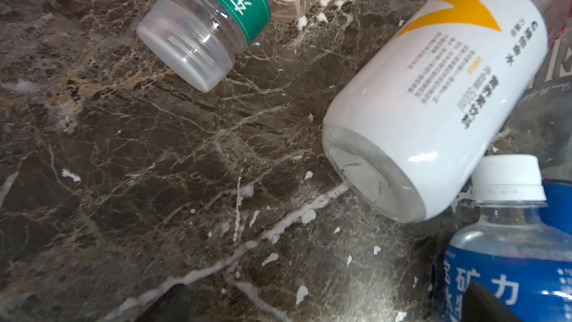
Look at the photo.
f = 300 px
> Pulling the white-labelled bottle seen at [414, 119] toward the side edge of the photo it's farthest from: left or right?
Left.
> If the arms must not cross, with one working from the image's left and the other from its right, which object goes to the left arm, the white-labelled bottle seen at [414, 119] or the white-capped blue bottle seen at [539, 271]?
The white-labelled bottle.
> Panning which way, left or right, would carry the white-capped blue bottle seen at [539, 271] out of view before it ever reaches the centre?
Left.
